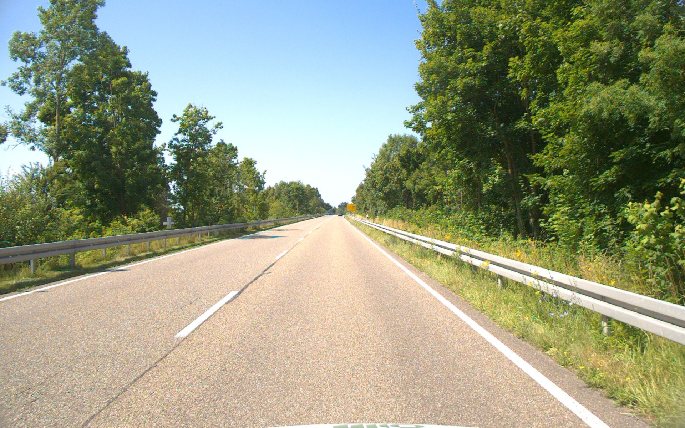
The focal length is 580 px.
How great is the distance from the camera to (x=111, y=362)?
5.85 metres

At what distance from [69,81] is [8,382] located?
3105 centimetres

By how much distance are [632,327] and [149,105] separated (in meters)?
45.5

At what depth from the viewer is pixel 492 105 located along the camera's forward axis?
24799 mm

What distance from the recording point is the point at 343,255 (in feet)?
68.1

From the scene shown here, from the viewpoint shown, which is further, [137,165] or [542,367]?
[137,165]

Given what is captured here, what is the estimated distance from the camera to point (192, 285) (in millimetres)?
12092

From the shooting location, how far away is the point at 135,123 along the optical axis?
37.6m

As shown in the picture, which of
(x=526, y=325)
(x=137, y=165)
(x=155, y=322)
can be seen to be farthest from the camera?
(x=137, y=165)

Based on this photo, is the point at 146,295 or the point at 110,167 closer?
the point at 146,295

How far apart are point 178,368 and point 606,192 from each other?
14477 millimetres

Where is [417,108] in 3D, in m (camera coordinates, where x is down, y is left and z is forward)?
(-4.86, -3.46, 28.85)

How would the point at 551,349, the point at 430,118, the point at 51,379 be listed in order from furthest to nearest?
the point at 430,118, the point at 551,349, the point at 51,379

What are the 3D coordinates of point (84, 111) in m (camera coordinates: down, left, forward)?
(-6.36, 17.67, 38.58)

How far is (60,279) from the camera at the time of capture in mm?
13031

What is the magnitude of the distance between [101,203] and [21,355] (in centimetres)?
3230

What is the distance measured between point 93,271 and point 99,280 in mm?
1657

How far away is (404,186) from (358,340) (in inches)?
2277

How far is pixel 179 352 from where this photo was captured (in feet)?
20.7

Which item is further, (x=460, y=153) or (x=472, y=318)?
(x=460, y=153)

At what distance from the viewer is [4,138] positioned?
111 ft

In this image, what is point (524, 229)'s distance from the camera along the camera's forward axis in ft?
79.6

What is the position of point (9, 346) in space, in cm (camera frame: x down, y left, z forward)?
(148, 388, 660)
